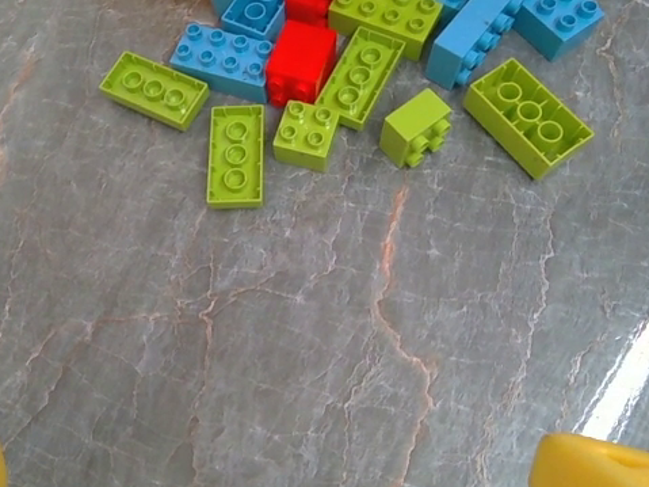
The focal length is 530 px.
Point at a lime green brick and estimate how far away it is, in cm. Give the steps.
Position in the image: (514, 107)
Endpoints: (483, 76), (565, 157)
Apparent span = √((565 − 483)² + (157 − 76)²) = 115 px
Physical span ≈ 6.4 cm
Depth = focal length × physical span ÷ apparent span = 530 × 6.4 ÷ 115 = 29.5 cm
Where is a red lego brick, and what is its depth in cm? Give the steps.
Position in the image: (300, 67)
Endpoints: (283, 104), (316, 25)
Apparent span = √((316 − 283)² + (104 − 25)²) = 86 px
Physical span ≈ 4.9 cm
Depth = focal length × physical span ÷ apparent span = 530 × 4.9 ÷ 86 = 30.2 cm
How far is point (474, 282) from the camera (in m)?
0.288
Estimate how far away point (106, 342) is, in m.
0.299
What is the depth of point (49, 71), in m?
0.363
